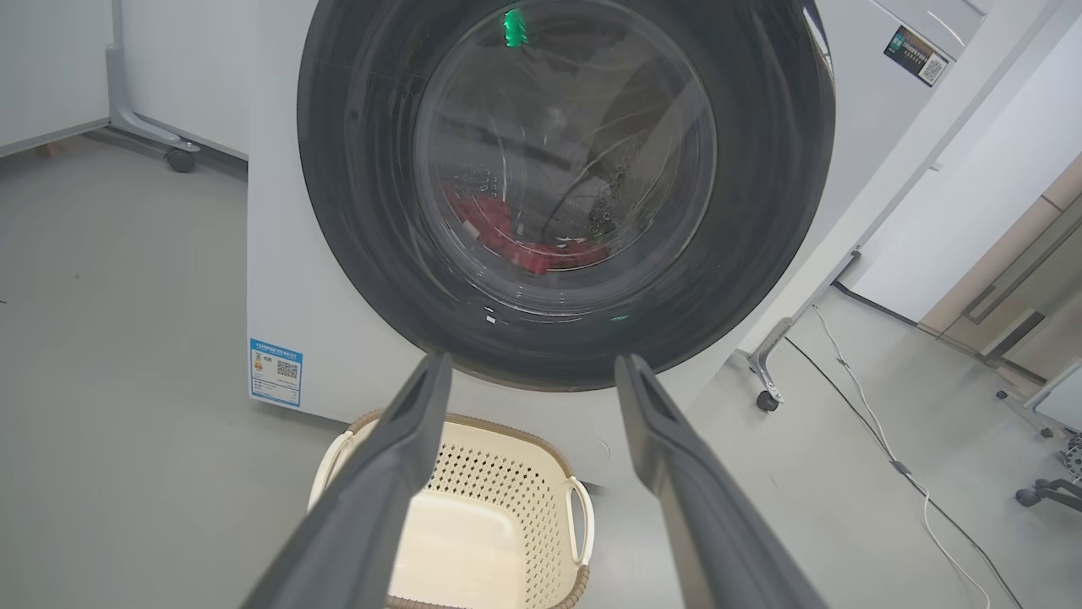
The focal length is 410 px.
To grasp the blue sticker, what opening width is needed? In centimetres, please. Round it. Answer: 7
How far from the camera would you say the wheeled stand leg at <767, 400> is? In centimetres, please. Round it. Answer: 118
If you measured from the camera, would the basket or the washing machine be closer? Answer: washing machine
